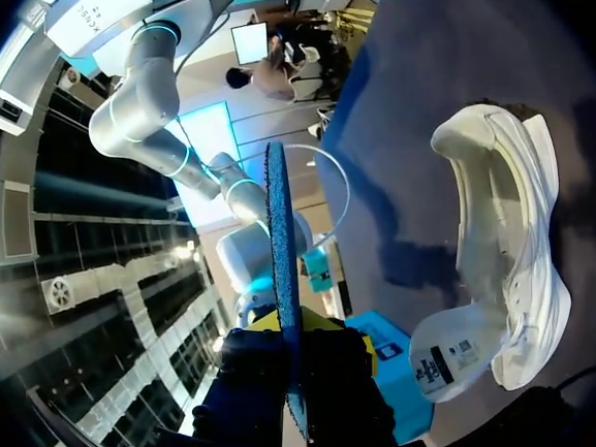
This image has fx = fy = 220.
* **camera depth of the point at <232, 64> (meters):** 2.08
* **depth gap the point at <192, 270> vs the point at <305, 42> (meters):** 4.77
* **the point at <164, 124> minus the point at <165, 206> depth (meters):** -5.24
